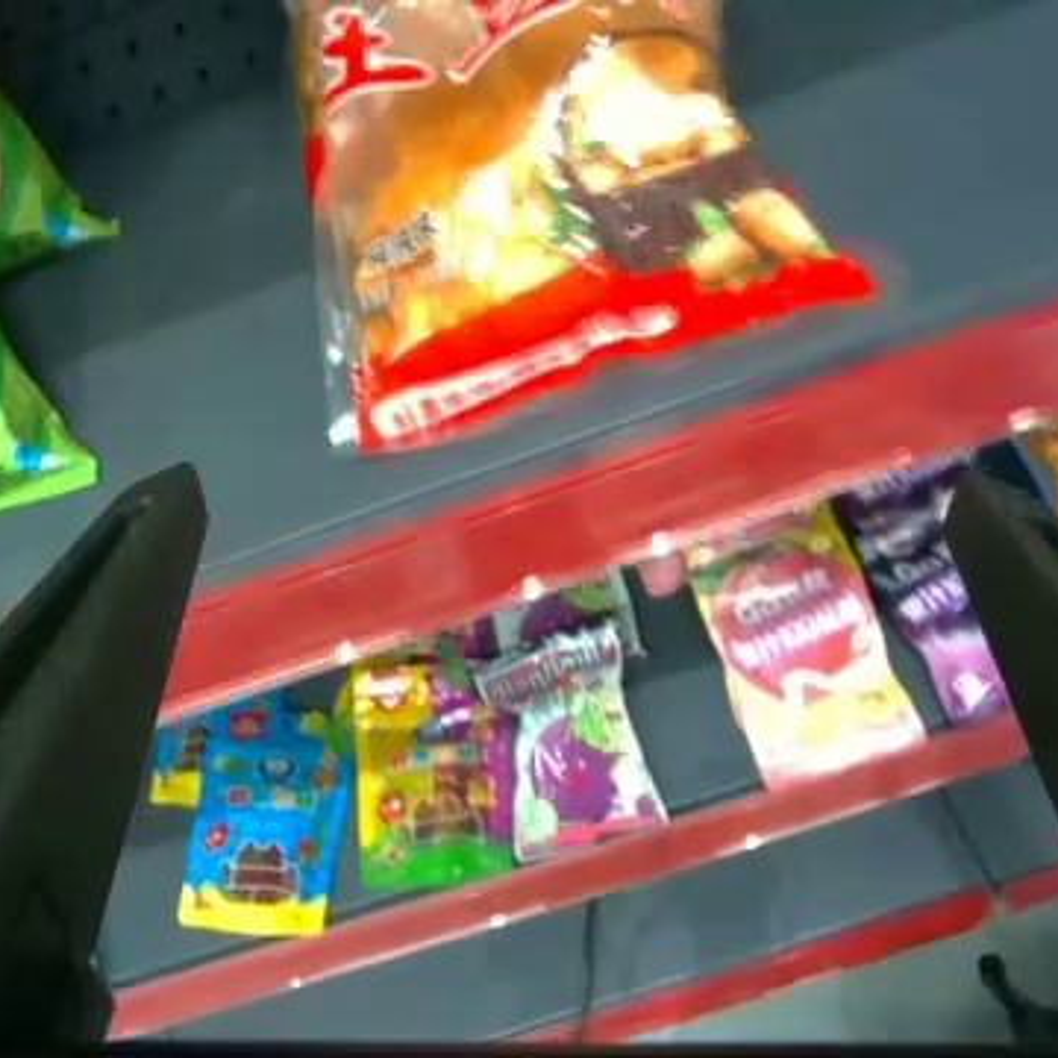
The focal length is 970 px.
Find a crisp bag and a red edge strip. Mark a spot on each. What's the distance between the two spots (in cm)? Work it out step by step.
Crisp bag: pixel (565, 224), depth ≈ 30.1 cm
Red edge strip: pixel (692, 1000), depth ≈ 94.5 cm
Gap across the image ≈ 56.1 cm
Depth gap = 94.5 - 30.1 = 64.4 cm
Straight-line distance = sqrt(gap across the image^2 + depth gap^2) = sqrt(56.1^2 + 64.4^2) = 85.4 cm
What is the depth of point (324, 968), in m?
0.697
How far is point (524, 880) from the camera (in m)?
0.656
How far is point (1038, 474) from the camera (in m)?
0.678
